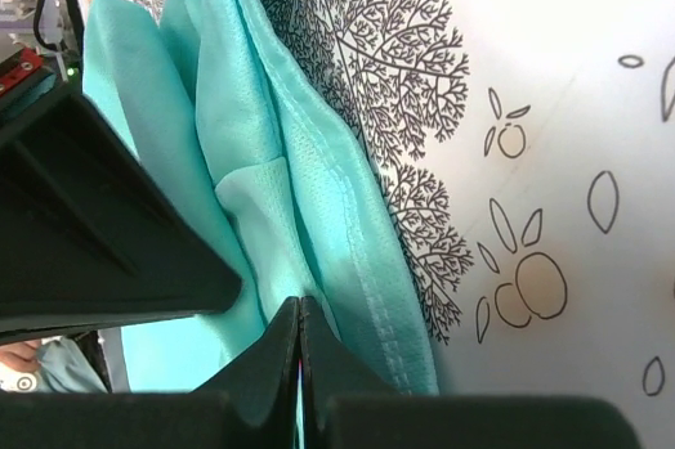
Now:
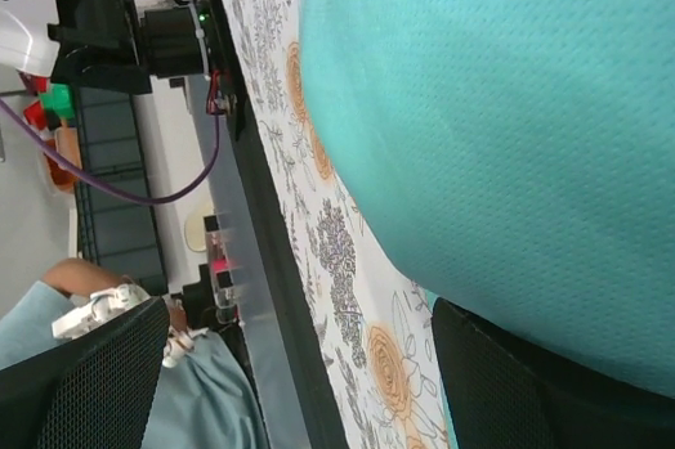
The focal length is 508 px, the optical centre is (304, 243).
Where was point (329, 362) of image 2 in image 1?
hidden
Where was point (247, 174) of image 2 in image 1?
hidden
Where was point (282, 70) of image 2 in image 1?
hidden
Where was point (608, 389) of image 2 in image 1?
on the gripper
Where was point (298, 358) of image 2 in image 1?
hidden
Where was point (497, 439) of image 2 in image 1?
on the gripper
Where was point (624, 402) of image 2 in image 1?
on the gripper
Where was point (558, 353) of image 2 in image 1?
on the gripper
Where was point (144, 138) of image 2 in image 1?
out of view
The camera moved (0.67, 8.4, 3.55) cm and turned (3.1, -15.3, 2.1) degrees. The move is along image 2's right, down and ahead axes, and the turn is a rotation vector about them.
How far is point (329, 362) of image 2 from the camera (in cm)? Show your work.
Match in image 1: hidden, so can't triangulate
Depth: about 31.1 cm
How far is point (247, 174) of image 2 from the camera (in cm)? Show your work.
Match in image 1: hidden, so can't triangulate
Depth: about 46.3 cm
